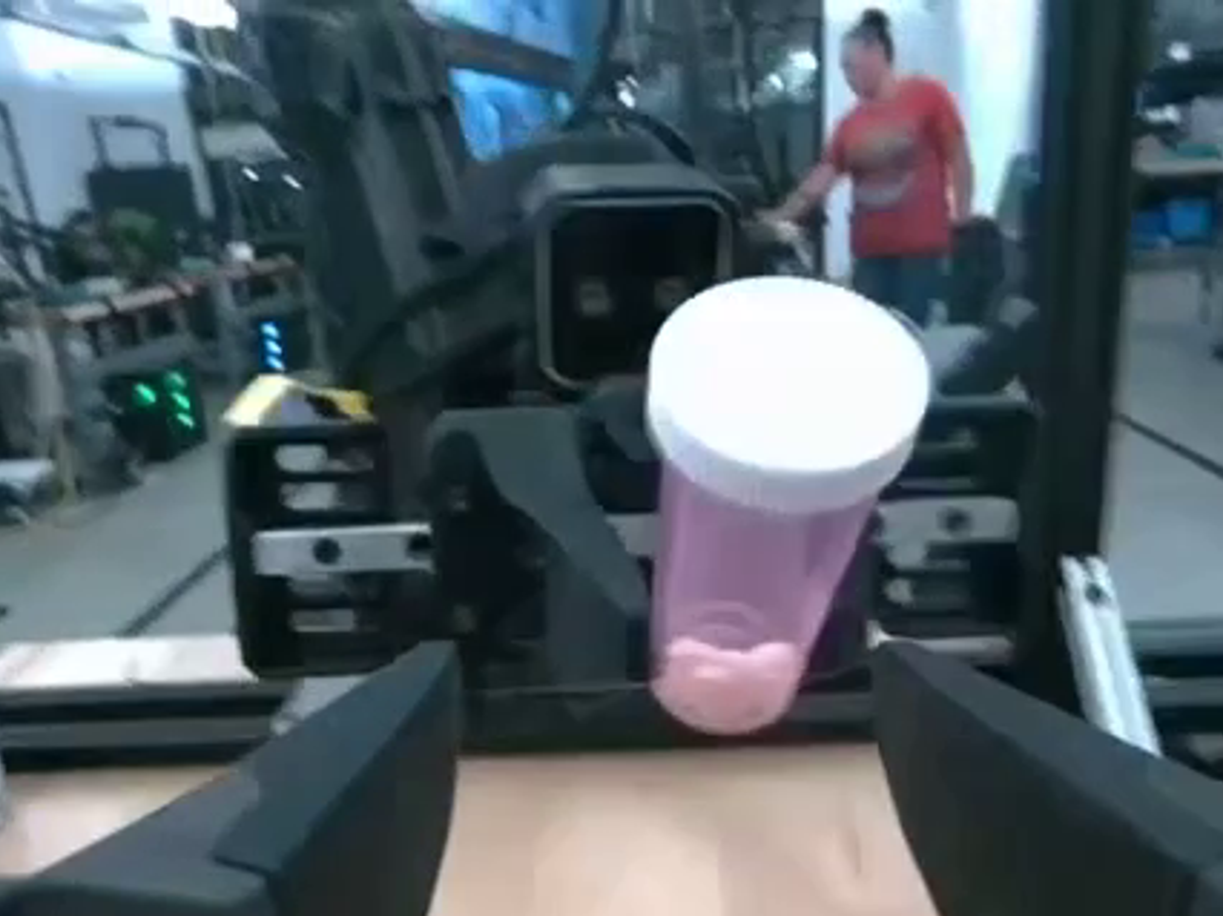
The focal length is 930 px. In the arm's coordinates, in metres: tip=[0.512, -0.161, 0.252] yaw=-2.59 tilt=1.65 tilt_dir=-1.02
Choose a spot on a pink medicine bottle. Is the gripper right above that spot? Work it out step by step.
Pink medicine bottle: pixel (788, 403)
Spot straight below the gripper: (673, 687)
Gap right in the picture ≈ 0.011 m
Gap up in the picture ≈ -0.013 m (measured in the arm's xy plane; from this camera angle, the point appears above the landing spot)
Picture right, in the arm's axes = (cos(yaw), sin(yaw)) = (cos(-2.59), sin(-2.59)) = (-0.852, -0.524)
Picture up, in the arm's axes = (-sin(yaw), cos(yaw)) = (0.524, -0.852)
Move = gap right × picture right + gap up × picture up = 0.011 × (-0.852, -0.524) + (-0.013) × (0.524, -0.852) = (-0.016, 0.005) m
Goal = tip + move = (0.512, -0.161) + (-0.016, 0.005) = (0.496, -0.156) m
Distance to move = √((-0.016)² + 0.005²) = 0.017 m
Lined up (within 0.02 m)? 0.017 < 0.02, so yes
